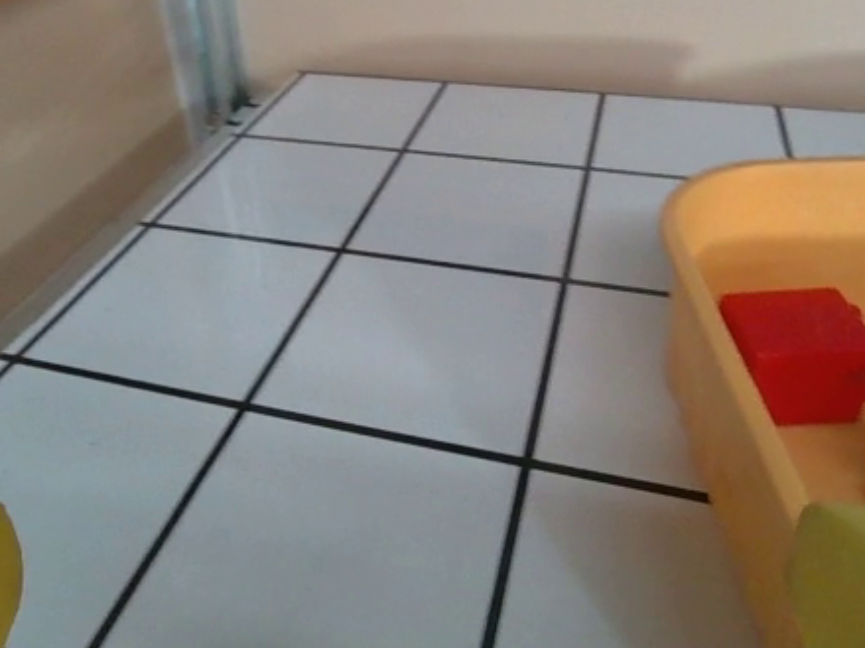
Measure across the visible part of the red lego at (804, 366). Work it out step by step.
True span ≈ 4.2 cm
Edge pixels: (800, 291), (808, 422)
Span in the image = √((808 - 800)² + (422 - 291)²) = 131 px
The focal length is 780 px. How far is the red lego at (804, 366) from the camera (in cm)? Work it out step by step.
Distance from the camera = focal length × true span / span in the image = 780 × 4.2 / 131 = 25.0 cm
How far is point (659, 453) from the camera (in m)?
0.248
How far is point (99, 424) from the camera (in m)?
0.271
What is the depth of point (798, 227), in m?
0.273
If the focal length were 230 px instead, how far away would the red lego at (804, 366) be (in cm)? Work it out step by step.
Distance from the camera = focal length × true span / span in the image = 230 × 4.2 / 131 = 7.4 cm
